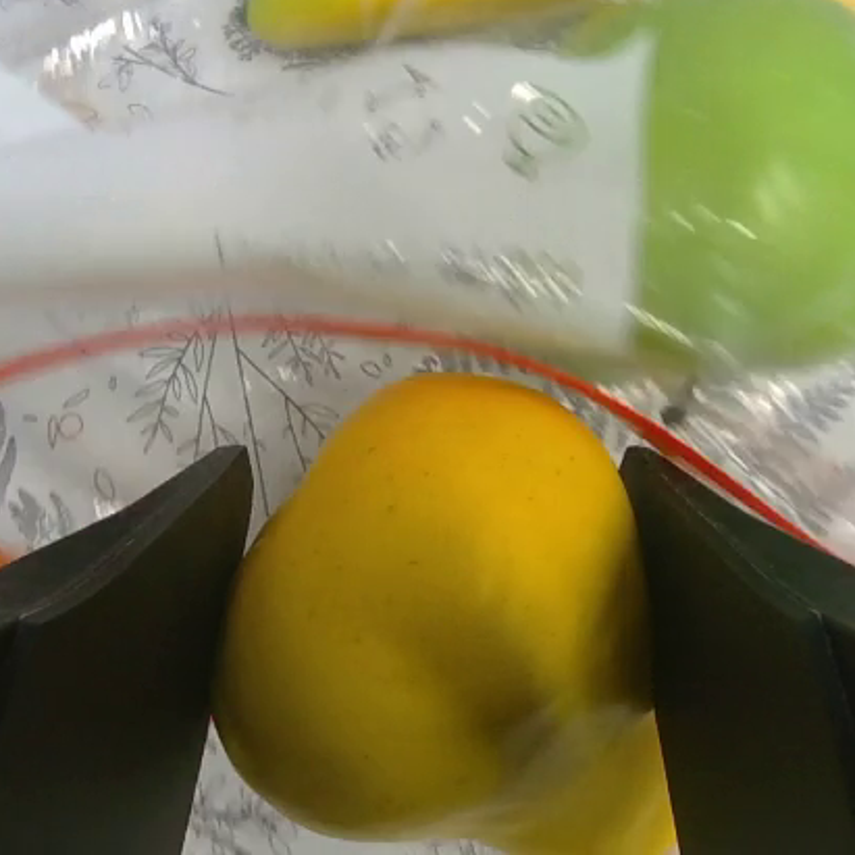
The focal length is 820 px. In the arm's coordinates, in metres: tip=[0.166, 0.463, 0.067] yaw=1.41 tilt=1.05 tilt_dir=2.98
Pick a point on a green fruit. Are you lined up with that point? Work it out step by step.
Green fruit: at (787, 229)
Going straight down, the gripper lands at: (436, 469)
Offset right in the image ≈ 0.076 m
Offset up in the image ≈ 0.054 m
Image right, in the arm's axes = (cos(yaw), sin(yaw)) = (cos(1.41), sin(1.41)) = (0.160, 0.987)
Image up, in the arm's axes = (-sin(yaw), cos(yaw)) = (-0.987, 0.160)
Move = offset right · image right + offset up · image up = 0.076 · (0.160, 0.987) + 0.054 · (-0.987, 0.160) = (-0.041, 0.084) m
Target = tip + move = (0.166, 0.463) + (-0.041, 0.084) = (0.125, 0.547) m
Length of the move = √((-0.041)² + 0.084²) = 0.093 m
Lined up (within 0.02 m)? 0.093 ≥ 0.02, so no
